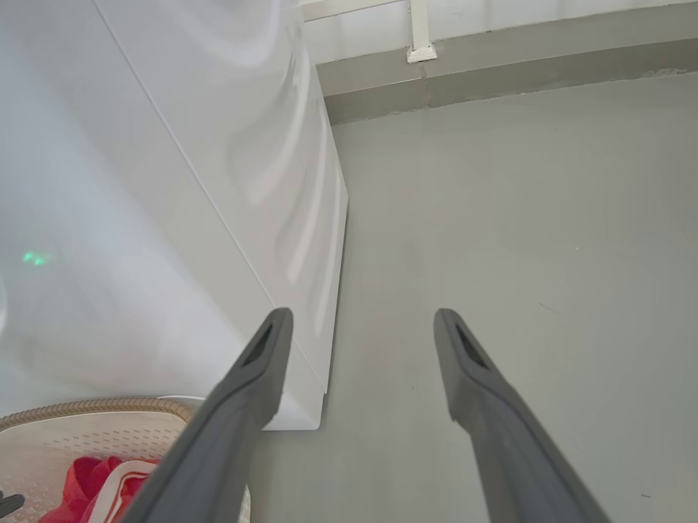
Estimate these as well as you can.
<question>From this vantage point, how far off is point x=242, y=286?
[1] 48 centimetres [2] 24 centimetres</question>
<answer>[2]</answer>
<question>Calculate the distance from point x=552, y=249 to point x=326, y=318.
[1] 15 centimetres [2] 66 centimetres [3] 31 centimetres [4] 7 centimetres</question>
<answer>[3]</answer>
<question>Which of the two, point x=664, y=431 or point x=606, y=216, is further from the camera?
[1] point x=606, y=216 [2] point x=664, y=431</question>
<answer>[1]</answer>
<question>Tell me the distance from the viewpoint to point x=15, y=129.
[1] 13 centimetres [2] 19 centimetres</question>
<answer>[1]</answer>
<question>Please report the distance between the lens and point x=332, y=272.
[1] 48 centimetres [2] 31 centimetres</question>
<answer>[1]</answer>
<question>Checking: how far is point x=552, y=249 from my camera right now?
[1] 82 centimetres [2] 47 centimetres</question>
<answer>[2]</answer>
